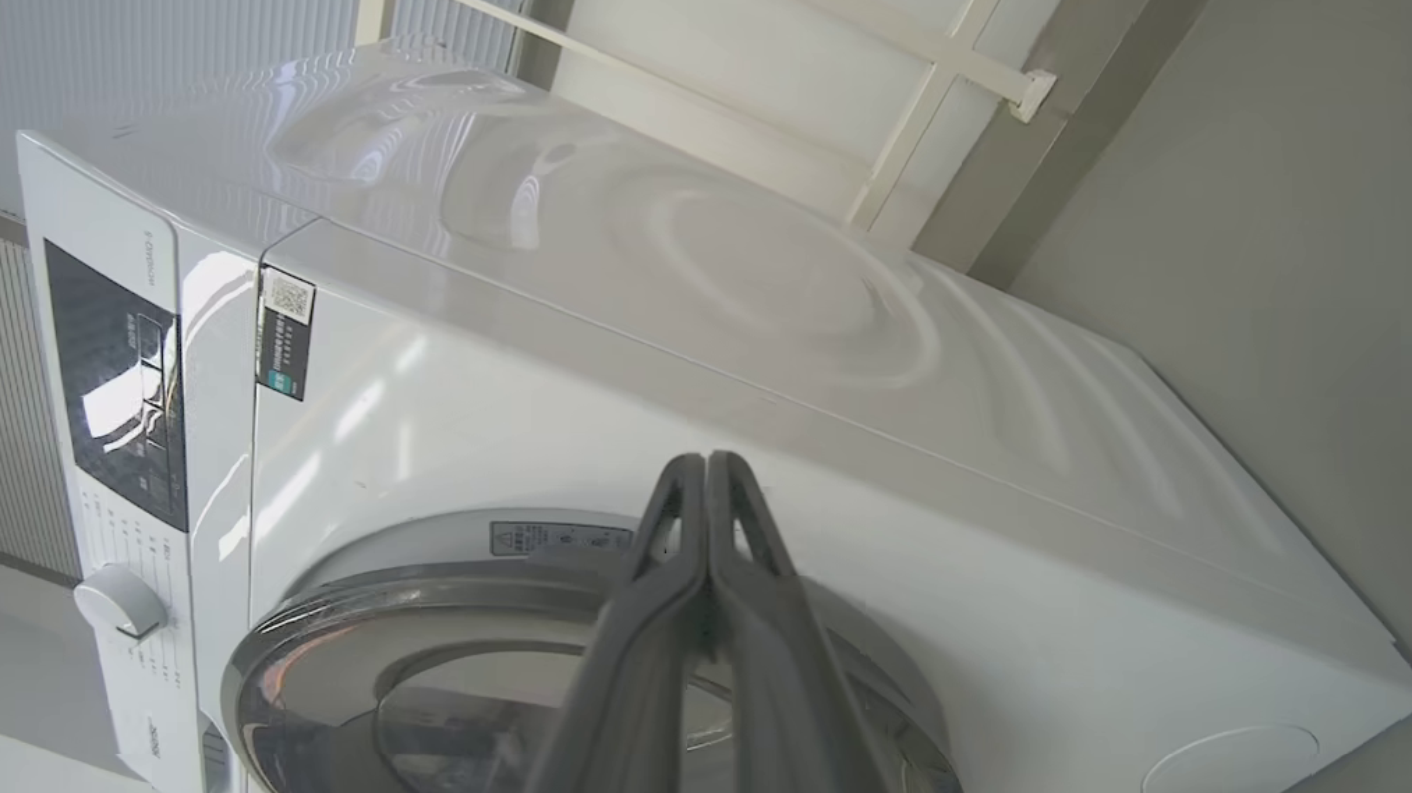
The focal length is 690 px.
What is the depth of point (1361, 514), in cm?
47.1
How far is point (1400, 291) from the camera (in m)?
0.498
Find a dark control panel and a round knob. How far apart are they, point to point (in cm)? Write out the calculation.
Dark control panel: at (128, 385), depth ≈ 34.0 cm
Round knob: at (121, 601), depth ≈ 42.3 cm
Offset across the image ≈ 15.9 cm
Depth offset = 42.3 − 34.0 = 8.3 cm
Distance = √(offset across the image² + depth offset²) = √(15.9² + 8.3²) = 17.9 cm
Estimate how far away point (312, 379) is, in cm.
30.9
